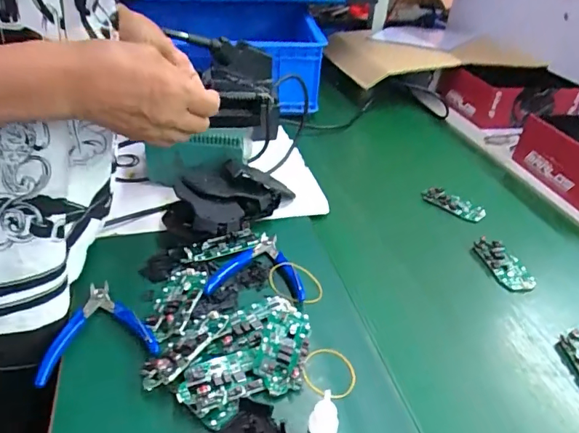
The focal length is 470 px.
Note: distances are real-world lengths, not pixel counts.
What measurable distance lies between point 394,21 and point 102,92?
1.188 meters

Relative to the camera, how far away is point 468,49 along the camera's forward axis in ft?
3.816

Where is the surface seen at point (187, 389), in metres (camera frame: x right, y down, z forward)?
(-0.089, 0.151, 0.406)

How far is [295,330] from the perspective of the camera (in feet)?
1.540

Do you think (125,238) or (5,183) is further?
(125,238)

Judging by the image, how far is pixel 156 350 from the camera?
44.7cm

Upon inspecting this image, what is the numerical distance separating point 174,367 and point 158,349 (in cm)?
4.6

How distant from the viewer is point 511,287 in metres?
0.571

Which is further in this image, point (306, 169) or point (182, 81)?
point (306, 169)

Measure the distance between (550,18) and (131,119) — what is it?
43.36 inches

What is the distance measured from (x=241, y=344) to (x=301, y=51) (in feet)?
1.921

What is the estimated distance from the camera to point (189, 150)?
66.7 cm

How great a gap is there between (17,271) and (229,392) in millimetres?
216

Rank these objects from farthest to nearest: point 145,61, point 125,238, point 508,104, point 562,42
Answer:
1. point 562,42
2. point 508,104
3. point 125,238
4. point 145,61

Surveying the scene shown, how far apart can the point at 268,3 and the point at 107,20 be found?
2.287ft

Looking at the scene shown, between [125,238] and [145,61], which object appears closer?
[145,61]

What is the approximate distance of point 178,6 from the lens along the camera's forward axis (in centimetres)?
110.6

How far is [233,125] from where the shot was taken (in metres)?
0.666

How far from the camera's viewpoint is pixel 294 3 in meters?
1.102

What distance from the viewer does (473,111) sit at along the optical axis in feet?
3.381

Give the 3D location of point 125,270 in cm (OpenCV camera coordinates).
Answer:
(-19.2, 6.3, 54.5)

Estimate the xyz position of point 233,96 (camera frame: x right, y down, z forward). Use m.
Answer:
(-0.089, -0.191, 0.740)

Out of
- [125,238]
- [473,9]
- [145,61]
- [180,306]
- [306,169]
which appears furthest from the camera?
[473,9]
